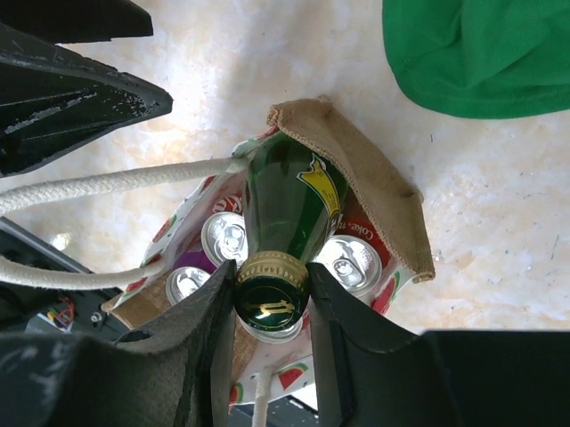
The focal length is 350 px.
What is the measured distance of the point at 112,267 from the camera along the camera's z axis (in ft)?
1.53

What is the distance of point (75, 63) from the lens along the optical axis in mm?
131

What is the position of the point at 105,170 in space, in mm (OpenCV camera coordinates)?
(-215, -55, 415)

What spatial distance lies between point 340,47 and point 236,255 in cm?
20.3

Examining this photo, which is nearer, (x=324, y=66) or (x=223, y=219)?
(x=223, y=219)

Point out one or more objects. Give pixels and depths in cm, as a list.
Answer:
- beverage (287, 209): 15.8 cm

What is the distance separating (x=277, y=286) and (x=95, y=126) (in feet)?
0.38

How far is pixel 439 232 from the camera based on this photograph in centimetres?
34.0

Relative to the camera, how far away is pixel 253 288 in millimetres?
120

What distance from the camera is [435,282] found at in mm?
358

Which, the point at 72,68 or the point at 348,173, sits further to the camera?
the point at 348,173

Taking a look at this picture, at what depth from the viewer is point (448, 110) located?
298 millimetres

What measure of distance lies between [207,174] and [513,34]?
0.22 meters

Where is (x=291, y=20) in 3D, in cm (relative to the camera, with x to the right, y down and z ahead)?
(0.6, -17.5, 30.9)

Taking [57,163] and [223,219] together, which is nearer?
[223,219]

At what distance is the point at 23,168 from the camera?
0.15 metres

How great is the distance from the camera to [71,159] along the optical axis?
423 mm

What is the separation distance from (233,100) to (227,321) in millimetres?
286
